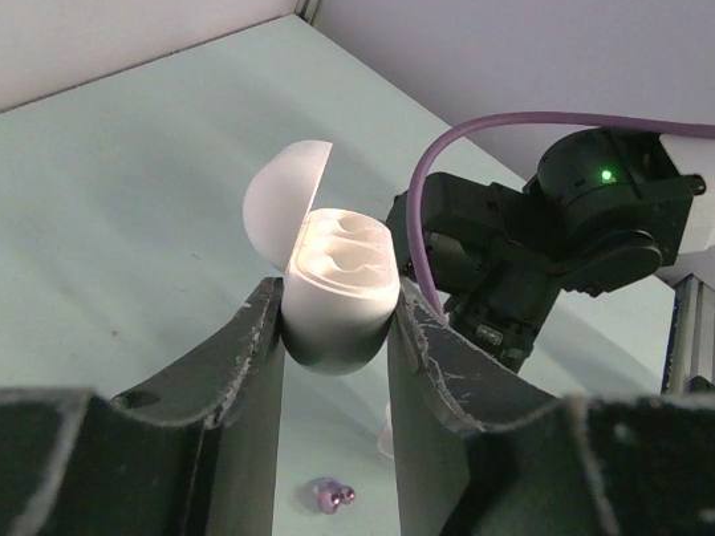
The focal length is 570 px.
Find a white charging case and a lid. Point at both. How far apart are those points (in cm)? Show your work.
White charging case: pixel (329, 247), depth ~ 12.2 cm
Lid: pixel (287, 181), depth ~ 12.1 cm
Offset across the image ~ 1.7 cm
Depth offset = 12.2 - 12.1 = 0.1 cm
Total distance = sqrt(offset across the image**2 + depth offset**2) = sqrt(1.7**2 + 0.1**2) = 1.7 cm
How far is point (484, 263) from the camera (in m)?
0.345
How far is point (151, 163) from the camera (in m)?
0.577
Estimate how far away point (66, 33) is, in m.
0.564
